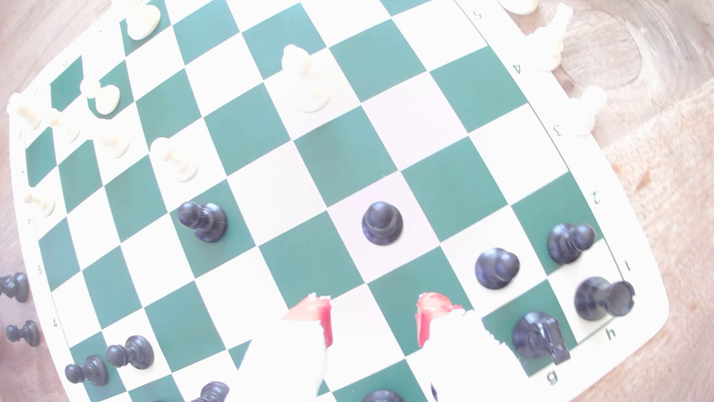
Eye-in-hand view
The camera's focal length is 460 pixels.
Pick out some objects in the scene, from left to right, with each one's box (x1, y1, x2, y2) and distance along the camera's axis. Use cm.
- white chess piece: [7, 93, 43, 130]; 21.5 cm
- green white chessboard: [10, 0, 668, 402]; 21.0 cm
- white chess piece: [23, 187, 55, 217]; 21.0 cm
- black chess pawn: [65, 355, 108, 386]; 18.5 cm
- white chess piece: [80, 79, 120, 115]; 21.8 cm
- black chess pawn: [106, 335, 154, 370]; 18.8 cm
- white chess piece: [150, 137, 198, 182]; 18.7 cm
- black chess pawn: [177, 201, 228, 243]; 19.7 cm
- white chess piece: [282, 44, 331, 113]; 20.4 cm
- black chess pawn: [362, 201, 403, 245]; 19.2 cm
- black chess pawn: [475, 248, 520, 290]; 17.4 cm
- black chess pawn: [513, 311, 570, 365]; 17.2 cm
- white chess piece: [525, 3, 573, 72]; 19.9 cm
- black chess pawn: [547, 223, 595, 264]; 18.8 cm
- black chess pawn: [575, 277, 635, 321]; 17.7 cm

